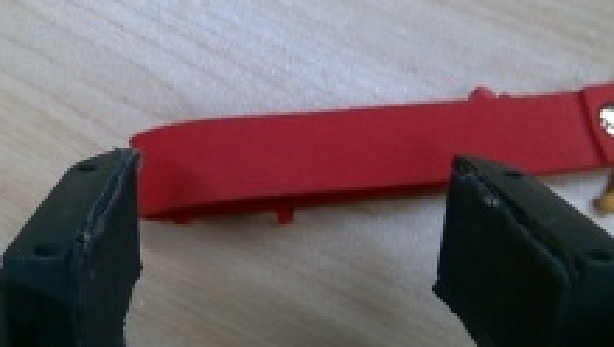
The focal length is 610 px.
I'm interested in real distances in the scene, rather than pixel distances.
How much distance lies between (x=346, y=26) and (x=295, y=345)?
0.070 meters

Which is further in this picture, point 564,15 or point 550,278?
point 564,15

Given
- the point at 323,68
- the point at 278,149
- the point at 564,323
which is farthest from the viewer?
the point at 323,68

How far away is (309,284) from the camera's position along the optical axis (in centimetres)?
12.3

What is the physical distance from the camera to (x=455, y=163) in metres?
0.105

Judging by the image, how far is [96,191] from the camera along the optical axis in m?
0.080

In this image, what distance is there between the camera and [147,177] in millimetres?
110

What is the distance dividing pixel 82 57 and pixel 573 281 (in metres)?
0.105

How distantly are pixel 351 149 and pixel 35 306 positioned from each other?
0.218 feet

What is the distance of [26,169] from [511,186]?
0.093 metres

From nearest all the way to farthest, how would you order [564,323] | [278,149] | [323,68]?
1. [564,323]
2. [278,149]
3. [323,68]

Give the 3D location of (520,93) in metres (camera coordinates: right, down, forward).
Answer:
(0.046, -0.017, 0.139)

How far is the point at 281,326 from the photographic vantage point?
0.120 m

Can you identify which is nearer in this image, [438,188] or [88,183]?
[88,183]

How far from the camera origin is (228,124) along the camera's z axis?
11.3 centimetres

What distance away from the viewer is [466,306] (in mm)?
92

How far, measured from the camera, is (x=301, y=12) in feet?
0.454

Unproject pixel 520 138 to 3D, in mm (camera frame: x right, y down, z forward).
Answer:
(41, -7, 124)

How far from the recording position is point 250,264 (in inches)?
4.81

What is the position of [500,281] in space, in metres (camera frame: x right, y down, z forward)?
(0.025, 0.014, 0.084)
